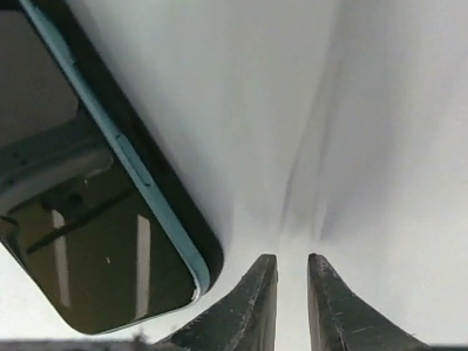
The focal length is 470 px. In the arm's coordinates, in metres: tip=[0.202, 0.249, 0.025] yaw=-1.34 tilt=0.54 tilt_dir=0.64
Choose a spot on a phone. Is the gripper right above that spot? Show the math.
Phone: pixel (25, 117)
Going straight down, the gripper lands at: (303, 236)
Gap right in the image: about -0.089 m
Gap up in the image: about 0.042 m
Image right, in the arm's axes = (cos(yaw), sin(yaw)) = (cos(-1.34), sin(-1.34)) = (0.229, -0.973)
Image up, in the arm's axes = (-sin(yaw), cos(yaw)) = (0.973, 0.229)
Move = gap right * image right + gap up * image up = -0.089 * (0.229, -0.973) + 0.042 * (0.973, 0.229) = (0.020, 0.096) m
Target = tip + move = (0.202, 0.249) + (0.020, 0.096) = (0.222, 0.345) m
Distance to move = sqrt(0.020^2 + 0.096^2) = 0.098 m
Lined up (within 0.02 m)? 0.098 >= 0.02, so no
